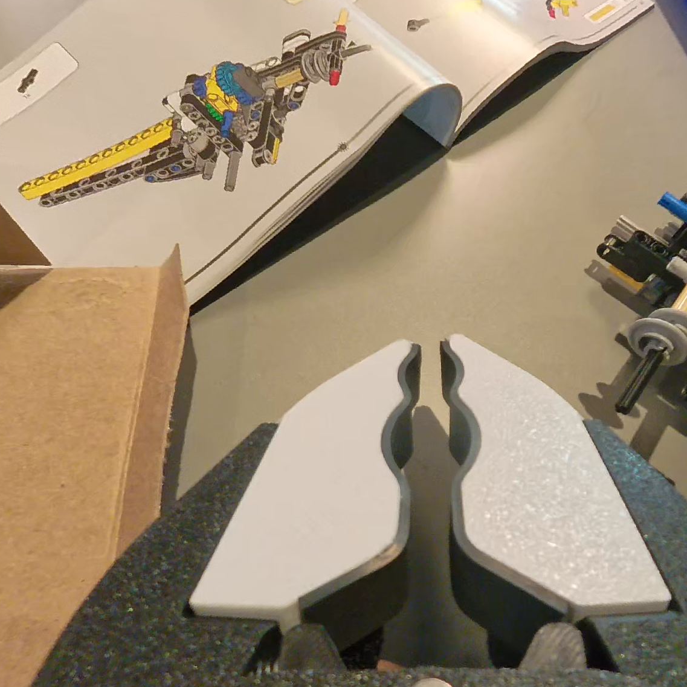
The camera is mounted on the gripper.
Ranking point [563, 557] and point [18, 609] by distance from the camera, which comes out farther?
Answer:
Point [18, 609]
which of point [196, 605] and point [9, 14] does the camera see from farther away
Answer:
Point [9, 14]
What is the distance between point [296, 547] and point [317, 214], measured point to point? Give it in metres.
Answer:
0.156 m
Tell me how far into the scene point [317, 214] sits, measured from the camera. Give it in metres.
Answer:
0.206 m
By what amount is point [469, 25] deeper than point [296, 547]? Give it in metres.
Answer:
0.163 m
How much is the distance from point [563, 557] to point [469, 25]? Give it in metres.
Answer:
0.250 m
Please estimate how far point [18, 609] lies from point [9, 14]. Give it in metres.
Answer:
0.251 m
